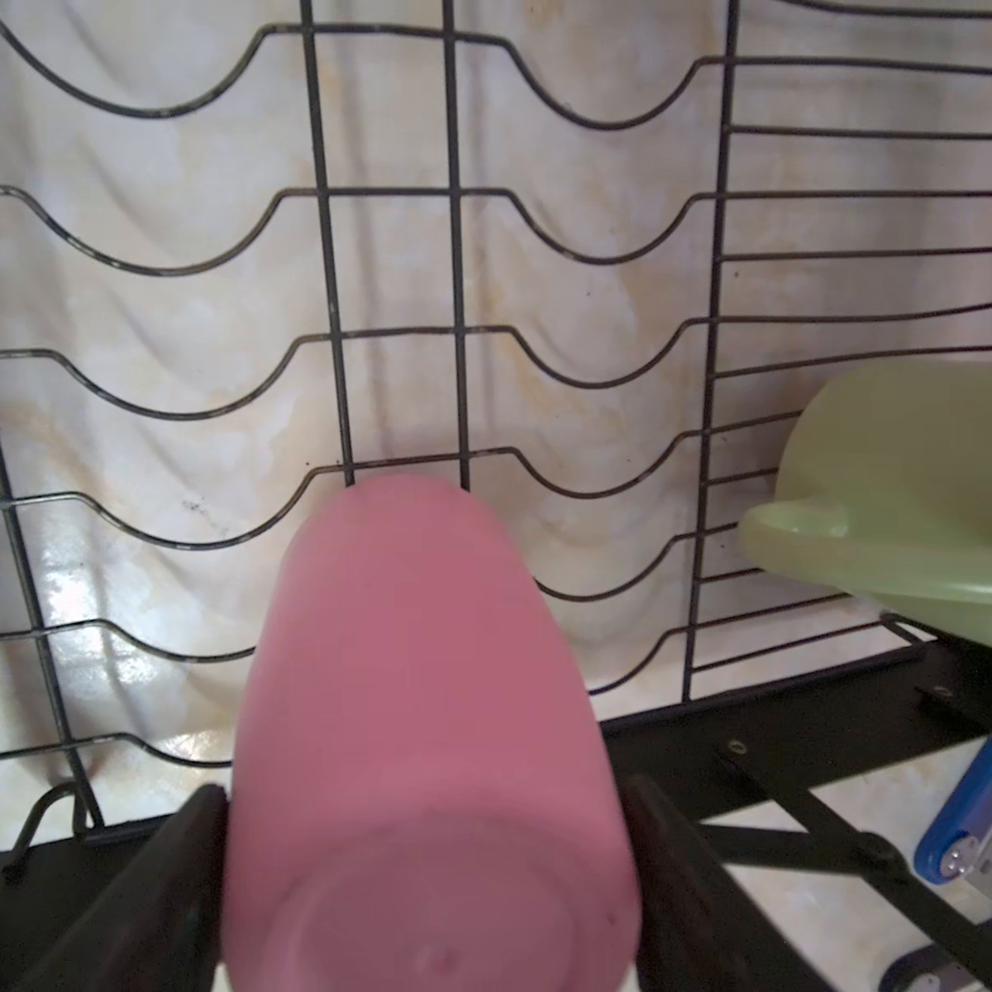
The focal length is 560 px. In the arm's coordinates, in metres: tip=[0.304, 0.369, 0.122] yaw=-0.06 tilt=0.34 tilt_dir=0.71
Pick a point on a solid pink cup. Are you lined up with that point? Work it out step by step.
Solid pink cup: at (430, 852)
Where the gripper would land: (411, 816)
Error right in the image ~ -0.003 m
Error up in the image ~ 0.016 m (measured in the arm's xy plane; from this camera angle, the point appears below the landing spot)
Image right, in the arm's axes = (cos(yaw), sin(yaw)) = (cos(-0.06), sin(-0.06)) = (0.998, -0.060)
Image up, in the arm's axes = (-sin(yaw), cos(yaw)) = (0.060, 0.998)
Move = error right * image right + error up * image up = -0.003 * (0.998, -0.060) + 0.016 * (0.060, 0.998) = (-0.002, 0.016) m
Target = tip + move = (0.304, 0.369) + (-0.002, 0.016) = (0.302, 0.385) m
Length of the move = sqrt((-0.002)**2 + 0.016**2) = 0.016 m
Lined up (within 0.02 m)? 0.016 < 0.02, so yes
